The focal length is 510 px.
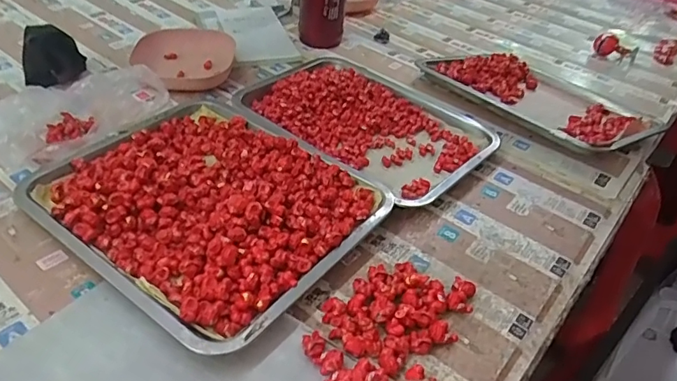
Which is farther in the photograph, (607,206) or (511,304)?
(607,206)

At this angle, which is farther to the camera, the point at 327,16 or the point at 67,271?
the point at 327,16

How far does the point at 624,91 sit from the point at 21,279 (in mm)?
918

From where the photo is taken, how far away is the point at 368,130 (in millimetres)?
644

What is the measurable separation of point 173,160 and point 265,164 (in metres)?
0.101

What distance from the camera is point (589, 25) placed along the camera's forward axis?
1.103m

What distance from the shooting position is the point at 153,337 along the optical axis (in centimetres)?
40.1

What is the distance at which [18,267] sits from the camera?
0.447 m

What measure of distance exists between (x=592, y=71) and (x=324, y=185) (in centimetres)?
64.4

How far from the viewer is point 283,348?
0.407 metres

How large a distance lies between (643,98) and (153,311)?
836 mm

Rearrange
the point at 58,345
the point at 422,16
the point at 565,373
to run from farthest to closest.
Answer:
the point at 422,16
the point at 565,373
the point at 58,345

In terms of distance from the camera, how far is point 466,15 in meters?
1.098

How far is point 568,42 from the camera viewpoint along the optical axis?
3.381 feet

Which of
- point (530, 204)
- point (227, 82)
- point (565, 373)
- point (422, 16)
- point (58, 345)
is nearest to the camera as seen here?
point (58, 345)

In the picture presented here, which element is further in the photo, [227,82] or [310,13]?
[310,13]

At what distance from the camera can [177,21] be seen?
86.4cm

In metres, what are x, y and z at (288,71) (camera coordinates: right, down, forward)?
(-0.076, -0.181, 0.767)

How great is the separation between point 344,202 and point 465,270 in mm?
136

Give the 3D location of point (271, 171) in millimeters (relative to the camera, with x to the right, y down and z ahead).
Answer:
(-72, -20, 544)

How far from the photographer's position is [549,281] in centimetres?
48.6

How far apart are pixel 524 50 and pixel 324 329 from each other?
759 millimetres

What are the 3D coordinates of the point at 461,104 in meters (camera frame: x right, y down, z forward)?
(0.174, -0.121, 0.718)
